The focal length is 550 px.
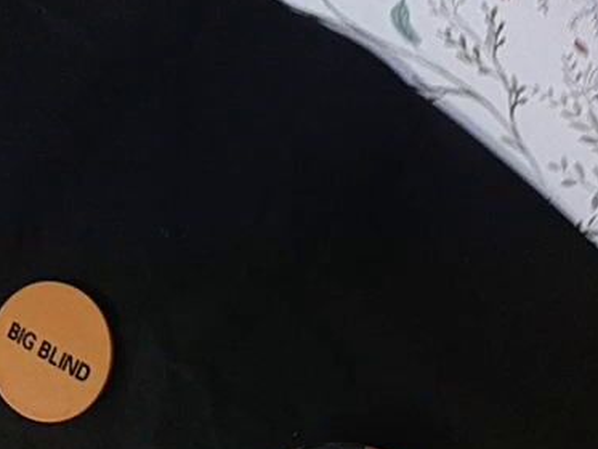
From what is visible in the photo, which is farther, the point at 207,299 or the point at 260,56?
the point at 260,56

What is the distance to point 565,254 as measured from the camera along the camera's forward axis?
190 mm

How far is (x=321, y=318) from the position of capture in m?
0.18

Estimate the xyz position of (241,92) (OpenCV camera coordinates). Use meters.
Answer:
(-0.022, -0.050, 0.203)

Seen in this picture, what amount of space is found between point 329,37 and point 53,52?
11.5 centimetres

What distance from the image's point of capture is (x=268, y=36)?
0.692ft

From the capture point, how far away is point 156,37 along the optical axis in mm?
209

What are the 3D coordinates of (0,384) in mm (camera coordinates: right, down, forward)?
(-105, 55, 167)

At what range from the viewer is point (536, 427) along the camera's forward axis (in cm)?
17.2

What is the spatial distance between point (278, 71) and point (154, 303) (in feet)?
0.32

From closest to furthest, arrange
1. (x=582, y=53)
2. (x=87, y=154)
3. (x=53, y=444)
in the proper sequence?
(x=53, y=444)
(x=87, y=154)
(x=582, y=53)

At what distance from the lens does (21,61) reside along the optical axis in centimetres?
20.5

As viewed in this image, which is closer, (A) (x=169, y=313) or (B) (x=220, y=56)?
(A) (x=169, y=313)

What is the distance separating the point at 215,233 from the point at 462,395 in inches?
4.01

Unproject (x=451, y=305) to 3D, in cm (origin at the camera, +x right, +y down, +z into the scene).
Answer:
(5.3, 2.8, 18.4)

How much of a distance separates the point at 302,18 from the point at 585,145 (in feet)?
0.43

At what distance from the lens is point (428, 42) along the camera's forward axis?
0.22 metres

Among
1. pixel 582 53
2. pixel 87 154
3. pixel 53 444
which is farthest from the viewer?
pixel 582 53

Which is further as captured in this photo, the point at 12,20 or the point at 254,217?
the point at 12,20

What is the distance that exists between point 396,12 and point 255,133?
84mm

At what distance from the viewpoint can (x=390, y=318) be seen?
0.18 metres

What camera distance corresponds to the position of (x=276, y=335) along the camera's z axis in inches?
7.04

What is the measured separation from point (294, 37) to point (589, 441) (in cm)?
19.4
